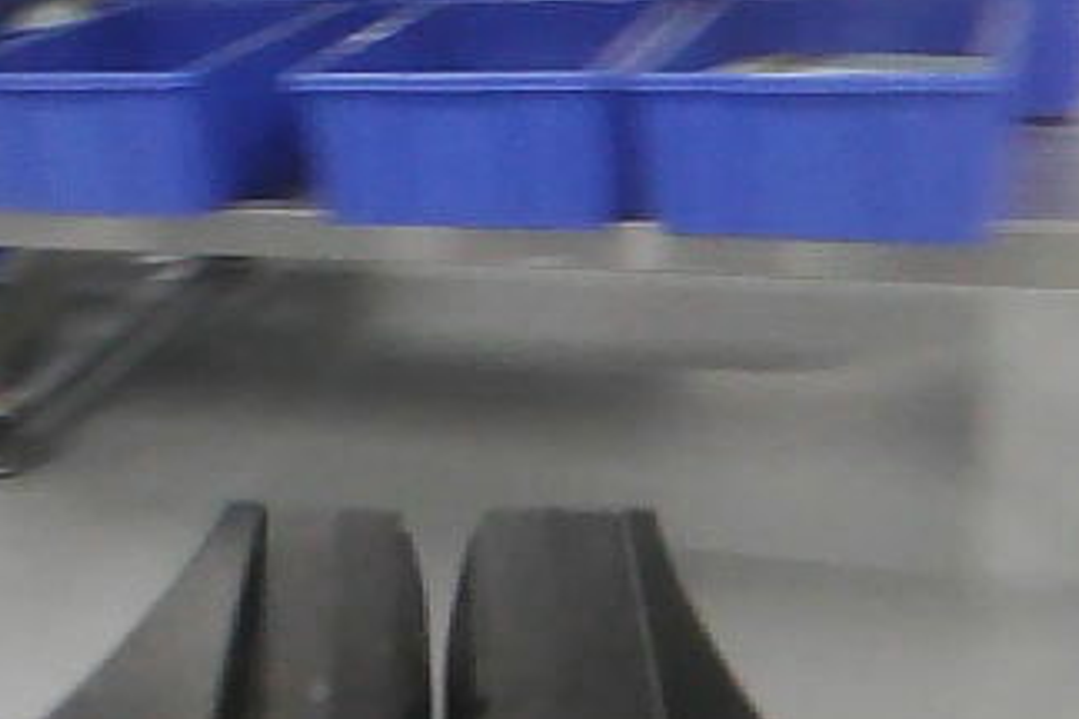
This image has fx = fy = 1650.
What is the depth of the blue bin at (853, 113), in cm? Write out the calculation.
Real size ~ 34.4 cm
Endpoints: (634, 113), (1004, 113)
Size in pixels = 1004 - 634 = 370 px
Distance = focal length * real size / size in pixels = 1650 * 34.4 / 370 = 153.4 cm
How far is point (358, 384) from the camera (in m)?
2.401
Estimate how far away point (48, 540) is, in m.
2.099
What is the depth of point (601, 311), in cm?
257.9
